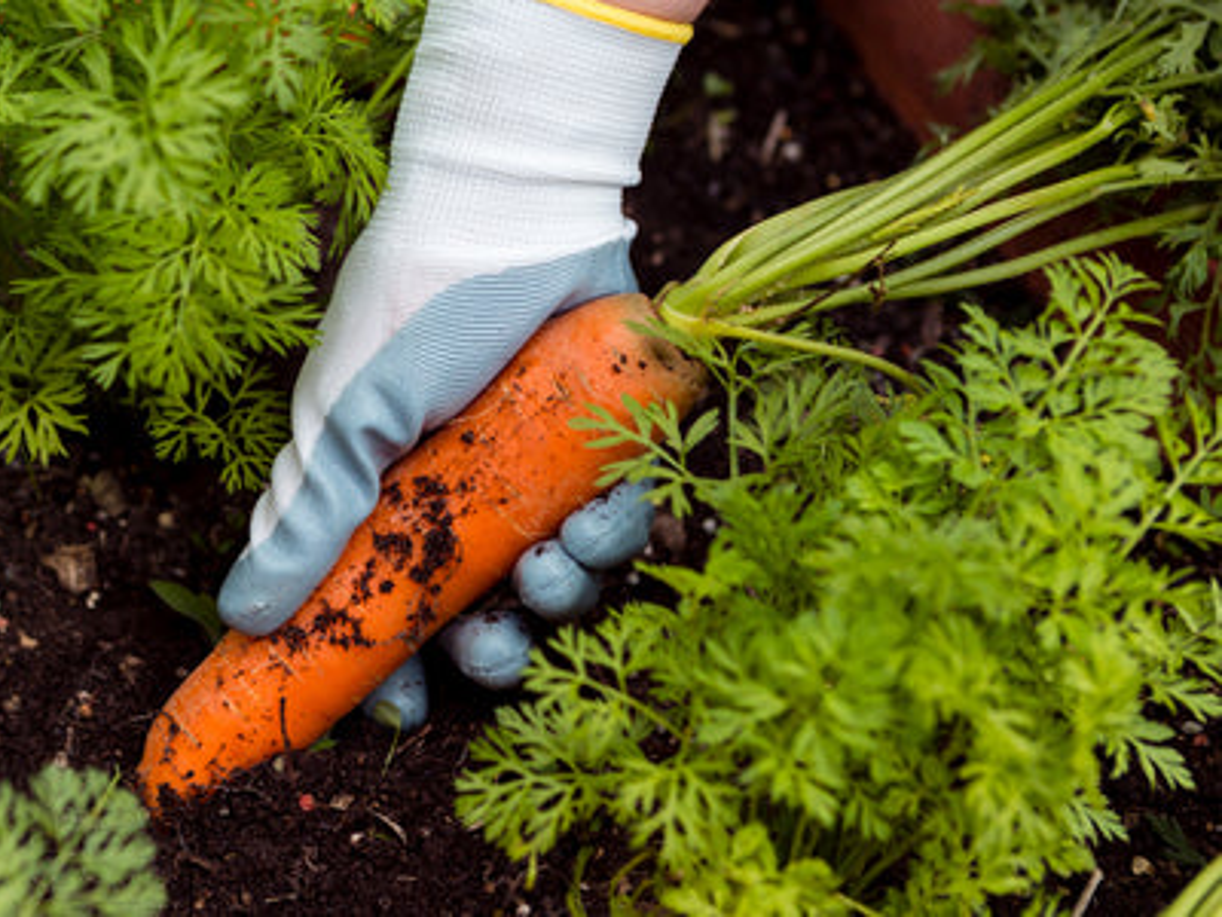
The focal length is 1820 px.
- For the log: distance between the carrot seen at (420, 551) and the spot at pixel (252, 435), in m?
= 0.054
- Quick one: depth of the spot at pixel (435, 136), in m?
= 0.448
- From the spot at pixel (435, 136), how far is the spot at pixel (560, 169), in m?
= 0.032
